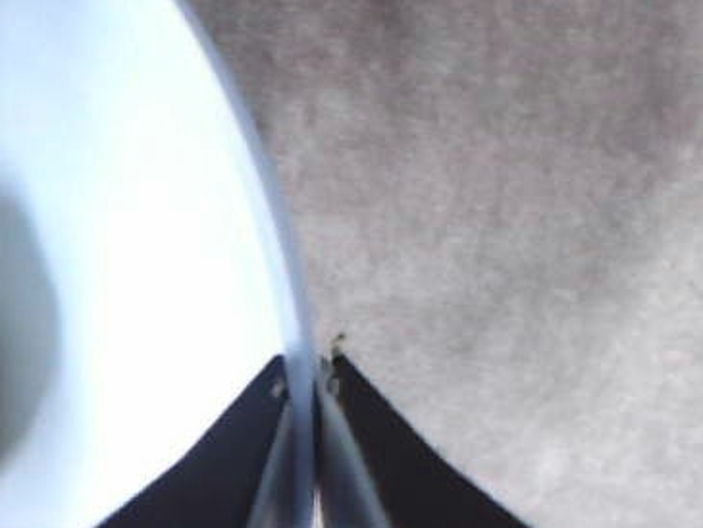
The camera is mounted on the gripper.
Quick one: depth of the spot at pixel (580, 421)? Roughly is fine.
21 cm
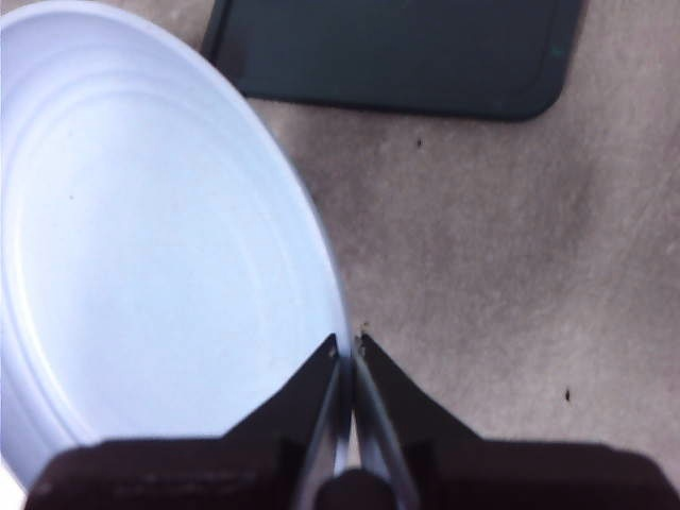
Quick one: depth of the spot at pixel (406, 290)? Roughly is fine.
29 cm
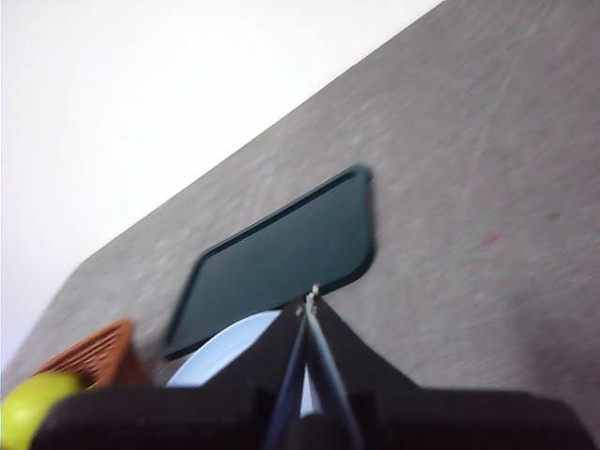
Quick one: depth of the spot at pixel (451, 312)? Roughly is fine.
26 cm
